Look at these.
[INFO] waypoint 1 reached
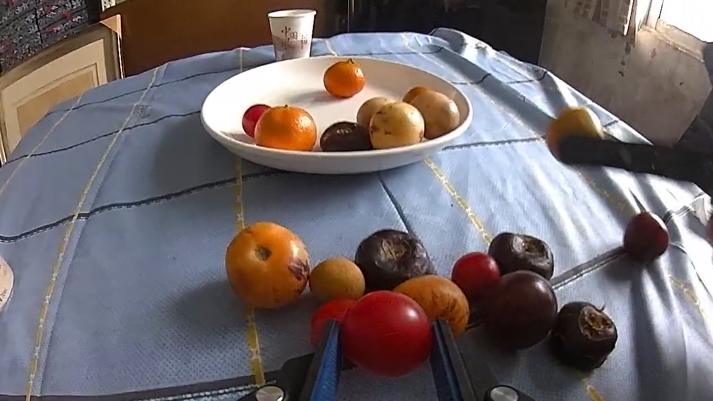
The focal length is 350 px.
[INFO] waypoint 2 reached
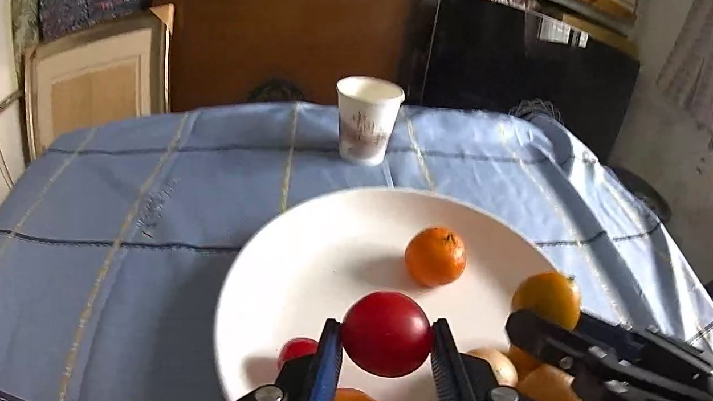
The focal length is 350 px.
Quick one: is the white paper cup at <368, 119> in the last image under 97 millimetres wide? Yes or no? yes
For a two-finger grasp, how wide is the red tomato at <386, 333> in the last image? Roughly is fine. approximately 30 millimetres
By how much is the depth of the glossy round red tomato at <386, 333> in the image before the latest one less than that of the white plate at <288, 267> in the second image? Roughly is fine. 135 millimetres
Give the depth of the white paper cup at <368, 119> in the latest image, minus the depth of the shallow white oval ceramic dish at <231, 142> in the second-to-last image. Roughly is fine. 119 millimetres
